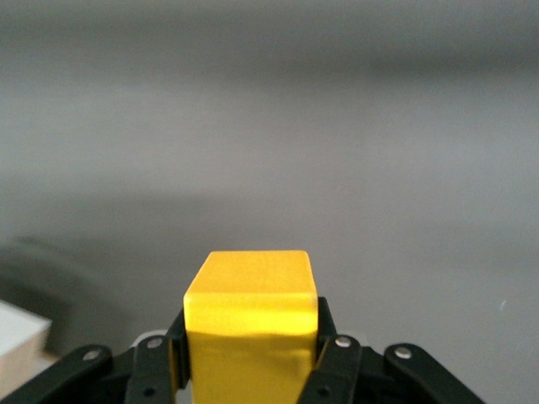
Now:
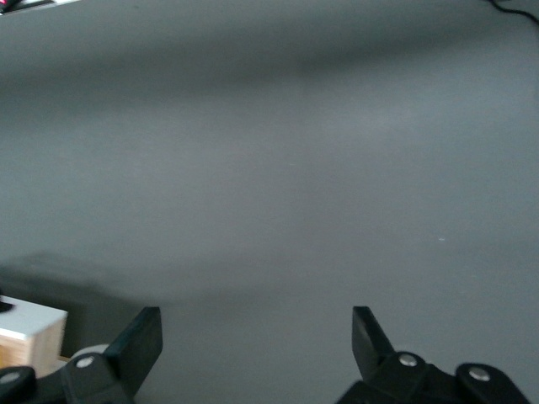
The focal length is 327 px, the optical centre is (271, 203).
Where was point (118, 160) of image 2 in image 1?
[127, 147]
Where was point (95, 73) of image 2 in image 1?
[110, 34]
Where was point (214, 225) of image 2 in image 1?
[232, 241]
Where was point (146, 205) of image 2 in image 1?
[155, 206]
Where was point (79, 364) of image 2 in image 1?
on the gripper
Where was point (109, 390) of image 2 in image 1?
on the gripper
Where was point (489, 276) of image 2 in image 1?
out of view
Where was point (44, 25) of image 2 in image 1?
out of view
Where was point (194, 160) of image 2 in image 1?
[219, 162]
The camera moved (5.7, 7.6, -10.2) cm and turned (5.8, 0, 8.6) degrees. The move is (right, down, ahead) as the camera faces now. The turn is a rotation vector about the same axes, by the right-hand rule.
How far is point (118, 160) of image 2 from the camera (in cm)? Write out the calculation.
Match in image 1: (127, 147)
Lens distortion: small
Without the rotation = (127, 147) rotated by (-5.8, 0, -8.6) degrees = (124, 202)
Parallax in y = 202 - 160 = 42 px
Pixels from centre = 202 - 203 = -1 px
Depth = (focal length * move down - pixels from centre * move ahead) / parallax = (327 * 7.6 - (-1) * (-10.2)) / 42 = (2485.2 - 10.2) / 42 = 2475 / 42 = 58.9 cm
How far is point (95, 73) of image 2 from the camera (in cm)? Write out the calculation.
Match in image 1: (110, 34)
Lens distortion: small
Without the rotation = (110, 34) rotated by (-5.8, 0, -8.6) degrees = (97, 98)
Parallax in y = 98 - 73 = 25 px
Pixels from centre = 98 - 203 = -105 px
Depth = (focal length * move down - pixels from centre * move ahead) / parallax = (327 * 7.6 - (-105) * (-10.2)) / 25 = (2485.2 - 1071) / 25 = 1414.2 / 25 = 56.6 cm
